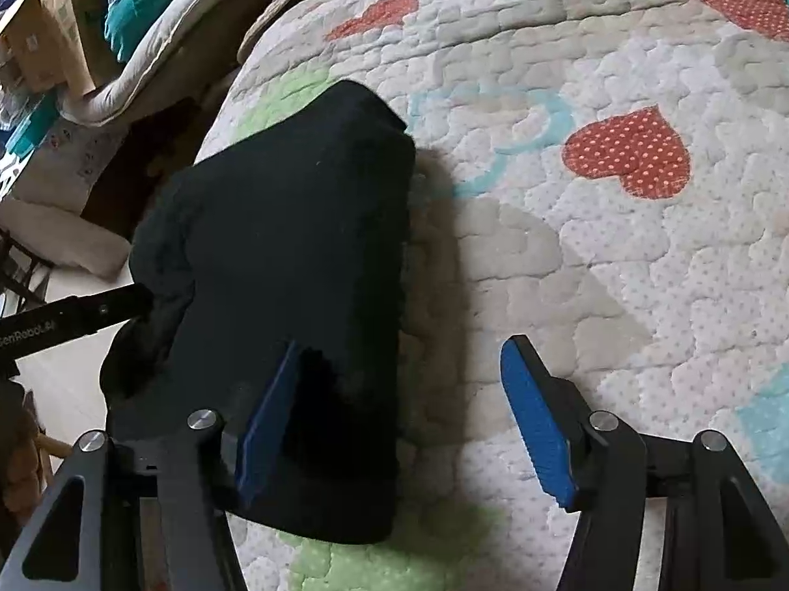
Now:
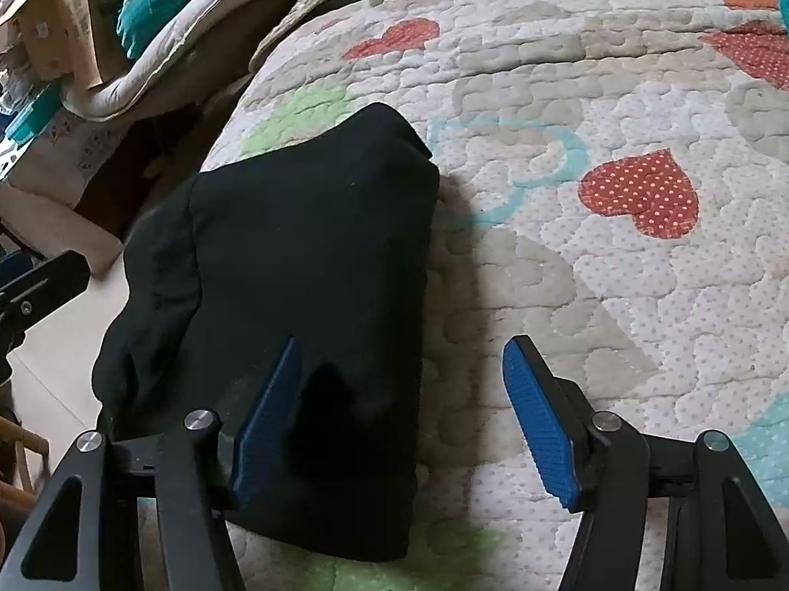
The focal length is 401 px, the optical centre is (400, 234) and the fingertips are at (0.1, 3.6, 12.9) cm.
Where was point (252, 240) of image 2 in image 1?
[231, 227]
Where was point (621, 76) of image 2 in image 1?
[604, 34]
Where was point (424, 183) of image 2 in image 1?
[399, 157]
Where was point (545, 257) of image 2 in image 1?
[529, 225]
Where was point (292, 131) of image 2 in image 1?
[277, 116]
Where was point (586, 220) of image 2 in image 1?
[571, 184]
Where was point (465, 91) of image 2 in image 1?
[445, 62]
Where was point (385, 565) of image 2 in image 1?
[378, 546]
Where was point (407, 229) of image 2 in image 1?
[383, 205]
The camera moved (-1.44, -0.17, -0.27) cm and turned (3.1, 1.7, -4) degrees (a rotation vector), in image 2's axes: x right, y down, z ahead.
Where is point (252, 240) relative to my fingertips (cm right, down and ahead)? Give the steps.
Same point in image 1: (231, 227)
Lens distortion: too large to triangulate
Depth ≈ 16.6 cm
Right of the camera ≈ -6.4 cm
Down from the camera ≈ 0.3 cm
Offset = (right, down, depth) - fingertips = (-6.4, 0.3, 16.6) - (0.1, 3.6, 12.9) = (-6.5, -3.3, 3.7) cm
Between the fingers? no
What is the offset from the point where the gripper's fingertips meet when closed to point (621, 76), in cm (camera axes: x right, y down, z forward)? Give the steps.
Same point in image 1: (604, 34)
Lens distortion: large, but it has little effect on this depth
Without the rotation = (604, 34) rotated by (-3.1, -1.7, 4) degrees = (597, 77)
Parallax in x = 597 - 621 = -24 px
Pixels from centre = 597 - 400 = 197 px
Depth = (focal length * move right - pixels from centre * move ahead) / parallax = (401 * (-1.44) - 197 * (-0.27)) / (-24) = (-577.44 - (-53.19)) / (-24) = -524.25 / (-24) = 21.8 cm
Right of the camera ≈ 14.4 cm
Down from the camera ≈ -10.4 cm
Offset = (right, down, depth) - fingertips = (14.4, -10.4, 21.8) - (0.1, 3.6, 12.9) = (14.3, -14.0, 8.9) cm
Between the fingers? no
